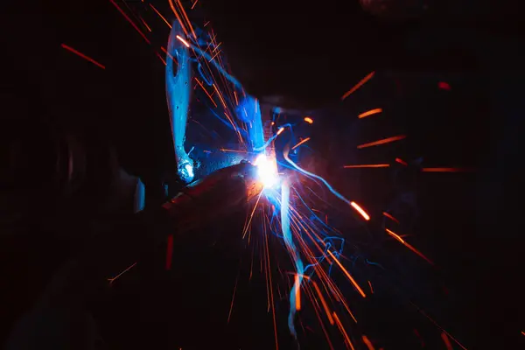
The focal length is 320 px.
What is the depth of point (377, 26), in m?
0.27
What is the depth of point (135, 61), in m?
0.38
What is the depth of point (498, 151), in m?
0.41
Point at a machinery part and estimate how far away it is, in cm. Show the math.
Location: (178, 99)
Edges: (175, 22), (184, 181)
Size in the image = √((184 − 175)² + (181 − 22)²) = 159 px
Real size ≈ 19.0 cm
Distance = focal length × real size / size in the image = 320 × 19.0 / 159 = 38.2 cm
